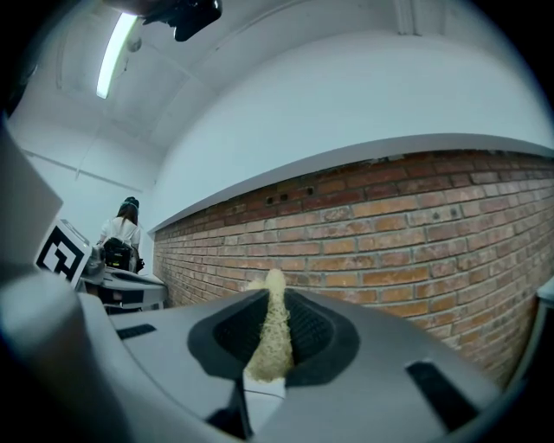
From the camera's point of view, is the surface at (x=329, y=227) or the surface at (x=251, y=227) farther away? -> The surface at (x=251, y=227).
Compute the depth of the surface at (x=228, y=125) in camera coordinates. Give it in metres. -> 0.712 m.
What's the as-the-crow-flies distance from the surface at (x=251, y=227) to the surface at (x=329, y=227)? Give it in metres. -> 0.360 m.
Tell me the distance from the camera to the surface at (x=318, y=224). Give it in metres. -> 0.473 m.
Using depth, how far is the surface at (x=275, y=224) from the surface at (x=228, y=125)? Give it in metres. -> 0.732 m.
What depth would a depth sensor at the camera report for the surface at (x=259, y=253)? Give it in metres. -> 0.577 m.
